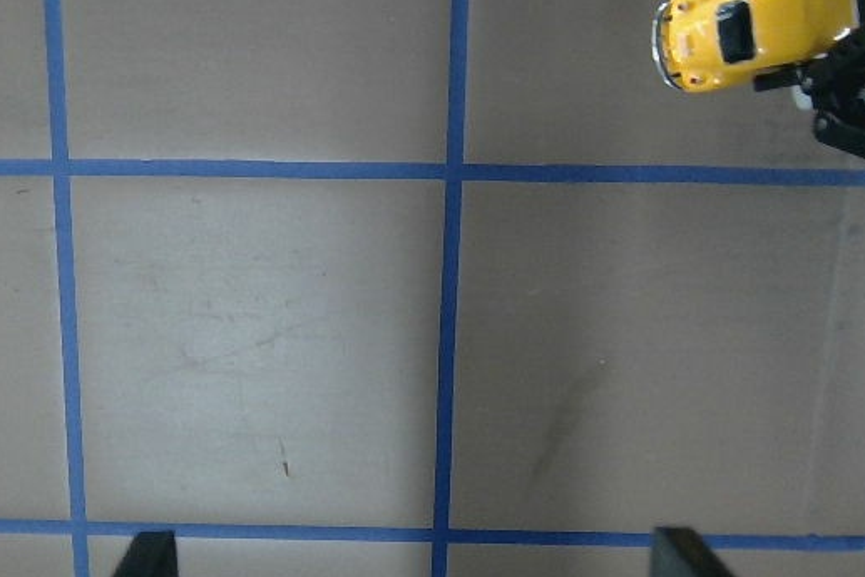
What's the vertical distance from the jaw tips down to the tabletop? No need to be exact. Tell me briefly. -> The drop is 13 inches.
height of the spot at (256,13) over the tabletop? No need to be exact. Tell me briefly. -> Its height is 0 inches.
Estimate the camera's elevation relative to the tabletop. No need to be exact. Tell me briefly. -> It's 19 inches up.
